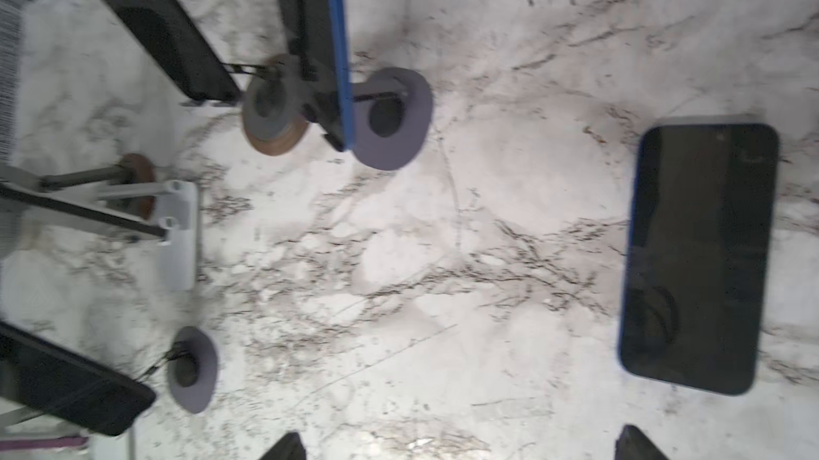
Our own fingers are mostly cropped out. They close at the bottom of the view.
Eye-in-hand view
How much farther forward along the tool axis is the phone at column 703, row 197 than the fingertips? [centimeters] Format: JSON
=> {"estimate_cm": 13.9}
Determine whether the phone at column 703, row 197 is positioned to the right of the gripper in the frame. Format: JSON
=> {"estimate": true}
